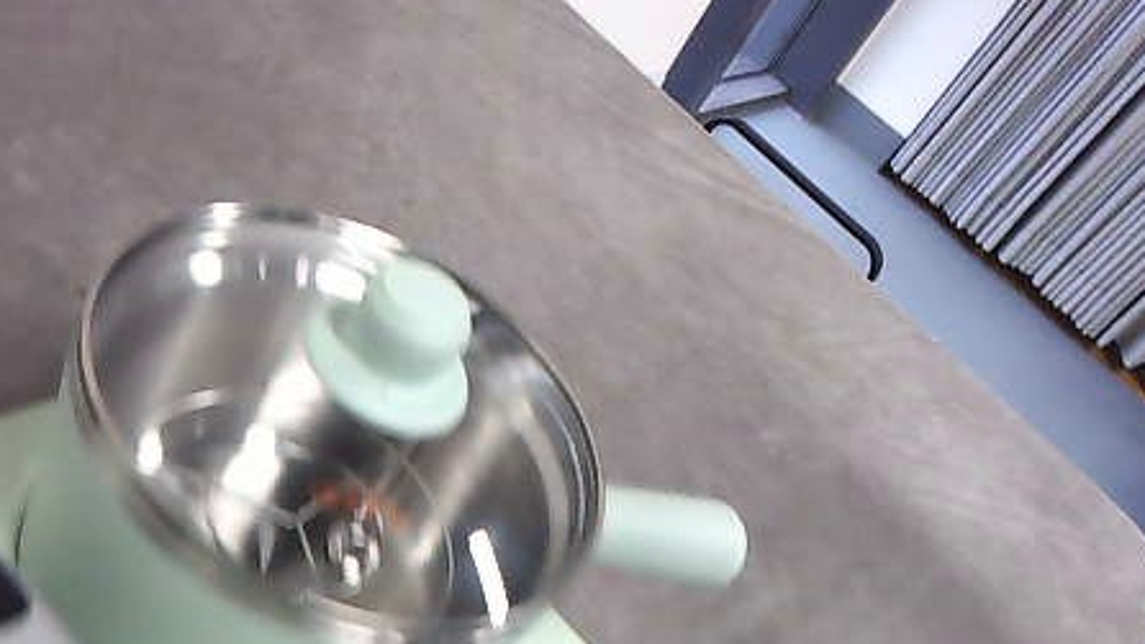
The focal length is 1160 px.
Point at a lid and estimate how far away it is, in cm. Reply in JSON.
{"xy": [329, 422], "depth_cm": 31.1}
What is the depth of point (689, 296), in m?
0.77
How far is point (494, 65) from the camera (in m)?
0.86
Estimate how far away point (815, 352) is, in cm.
80.5
